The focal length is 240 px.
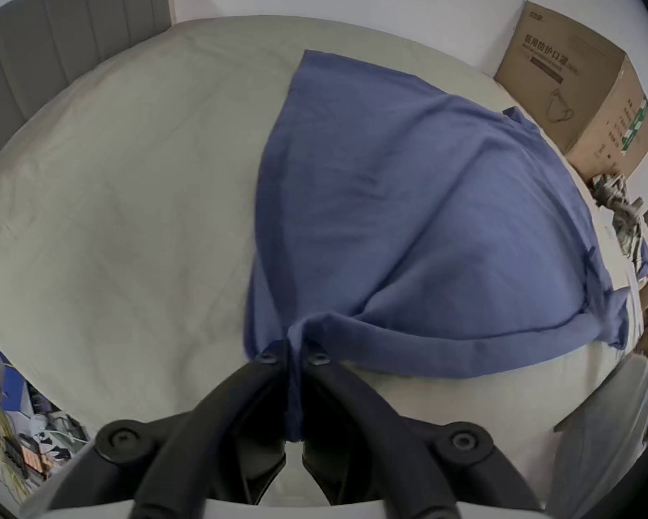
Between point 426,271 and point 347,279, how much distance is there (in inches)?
2.49

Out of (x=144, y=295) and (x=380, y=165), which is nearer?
(x=144, y=295)

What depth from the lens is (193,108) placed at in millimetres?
212

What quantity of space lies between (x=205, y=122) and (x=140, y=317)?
203mm

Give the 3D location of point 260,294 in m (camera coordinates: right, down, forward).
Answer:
(-0.039, 0.022, 0.144)

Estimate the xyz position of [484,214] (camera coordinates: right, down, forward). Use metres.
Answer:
(0.165, -0.041, 0.208)

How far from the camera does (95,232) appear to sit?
13.1 cm

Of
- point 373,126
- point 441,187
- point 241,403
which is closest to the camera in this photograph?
point 241,403

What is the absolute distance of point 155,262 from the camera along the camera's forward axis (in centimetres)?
13.5

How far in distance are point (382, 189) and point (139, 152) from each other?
239 mm

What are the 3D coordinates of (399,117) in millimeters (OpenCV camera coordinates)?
(96, -167, 246)

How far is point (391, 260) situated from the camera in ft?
0.554

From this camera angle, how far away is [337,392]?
0.072 meters

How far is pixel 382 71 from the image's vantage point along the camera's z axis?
30.7 centimetres

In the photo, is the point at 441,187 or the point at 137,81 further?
the point at 137,81

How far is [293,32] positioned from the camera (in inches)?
16.88

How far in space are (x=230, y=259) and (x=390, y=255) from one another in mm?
111

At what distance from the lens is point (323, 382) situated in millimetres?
77

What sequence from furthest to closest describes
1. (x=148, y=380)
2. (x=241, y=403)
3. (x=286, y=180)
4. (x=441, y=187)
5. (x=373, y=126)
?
1. (x=373, y=126)
2. (x=441, y=187)
3. (x=286, y=180)
4. (x=148, y=380)
5. (x=241, y=403)

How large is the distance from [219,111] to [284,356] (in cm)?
25.8

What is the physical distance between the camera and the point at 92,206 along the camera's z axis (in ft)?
0.454

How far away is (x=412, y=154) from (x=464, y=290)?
145 millimetres
